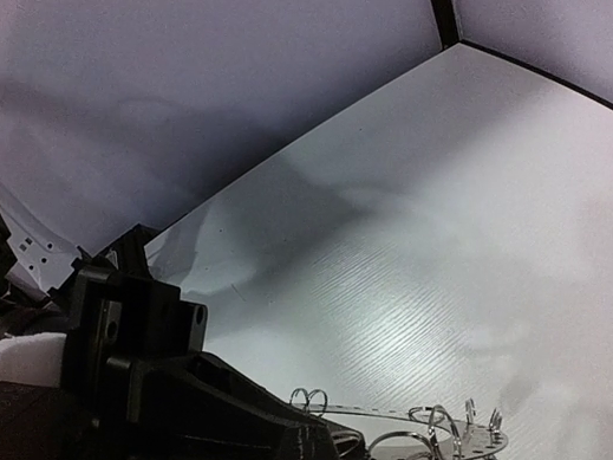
Q: quick check: pixel (412, 254) or pixel (96, 286) closer to cam? Answer in JSON.
A: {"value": "pixel (96, 286)"}
Q: quick check: pixel (302, 241) or pixel (469, 77) closer to cam? Answer in JSON.
A: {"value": "pixel (302, 241)"}
Q: Check whether the distance from the camera to pixel (328, 179) exceeds 0.26 meters. Answer in JSON.
A: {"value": true}
